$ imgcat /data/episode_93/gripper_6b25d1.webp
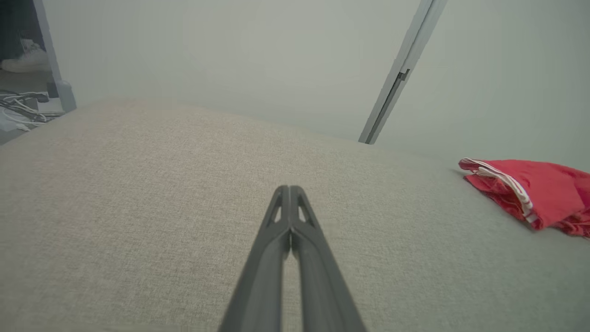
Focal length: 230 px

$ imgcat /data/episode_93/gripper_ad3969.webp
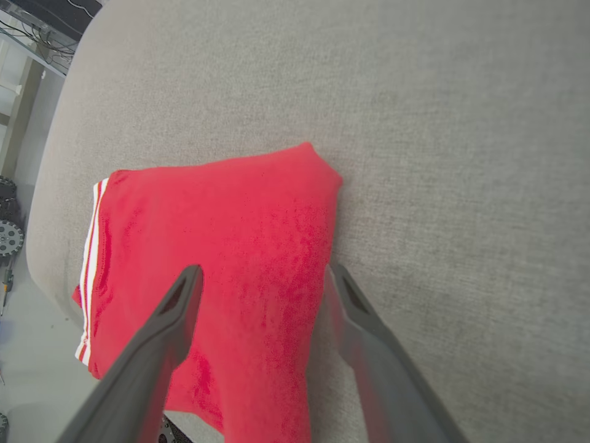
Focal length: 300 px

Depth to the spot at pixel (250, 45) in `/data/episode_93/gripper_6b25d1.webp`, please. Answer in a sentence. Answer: The distance from the camera to the spot at pixel (250, 45) in `/data/episode_93/gripper_6b25d1.webp` comes out to 620 millimetres.
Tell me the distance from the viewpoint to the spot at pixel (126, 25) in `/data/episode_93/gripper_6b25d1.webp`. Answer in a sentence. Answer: Seen from the camera, the spot at pixel (126, 25) in `/data/episode_93/gripper_6b25d1.webp` lies at a depth of 588 millimetres.
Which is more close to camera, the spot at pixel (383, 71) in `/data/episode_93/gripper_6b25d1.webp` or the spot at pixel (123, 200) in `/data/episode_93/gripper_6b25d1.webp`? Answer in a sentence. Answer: The spot at pixel (383, 71) in `/data/episode_93/gripper_6b25d1.webp` and the spot at pixel (123, 200) in `/data/episode_93/gripper_6b25d1.webp` differ in depth, and the closer of them is the spot at pixel (123, 200) in `/data/episode_93/gripper_6b25d1.webp`.
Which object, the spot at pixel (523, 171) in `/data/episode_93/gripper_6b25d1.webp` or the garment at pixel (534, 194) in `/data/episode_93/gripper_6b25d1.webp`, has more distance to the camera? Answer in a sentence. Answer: For the spot at pixel (523, 171) in `/data/episode_93/gripper_6b25d1.webp` versus the garment at pixel (534, 194) in `/data/episode_93/gripper_6b25d1.webp`, the deeper object is the spot at pixel (523, 171) in `/data/episode_93/gripper_6b25d1.webp`.
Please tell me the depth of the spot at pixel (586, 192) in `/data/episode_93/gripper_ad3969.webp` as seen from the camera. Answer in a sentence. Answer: Along the camera's viewing axis, the spot at pixel (586, 192) in `/data/episode_93/gripper_ad3969.webp` is 102 millimetres out.
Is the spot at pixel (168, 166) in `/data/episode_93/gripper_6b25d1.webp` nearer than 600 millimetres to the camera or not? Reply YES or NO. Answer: YES
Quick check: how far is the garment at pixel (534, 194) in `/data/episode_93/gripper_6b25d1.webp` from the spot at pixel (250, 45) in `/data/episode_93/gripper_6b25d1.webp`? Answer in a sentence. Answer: The garment at pixel (534, 194) in `/data/episode_93/gripper_6b25d1.webp` and the spot at pixel (250, 45) in `/data/episode_93/gripper_6b25d1.webp` sit about 681 millimetres from each other.
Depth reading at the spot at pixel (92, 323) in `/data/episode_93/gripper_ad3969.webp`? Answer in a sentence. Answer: The z-distance from the camera to the spot at pixel (92, 323) in `/data/episode_93/gripper_ad3969.webp` is 213 millimetres.
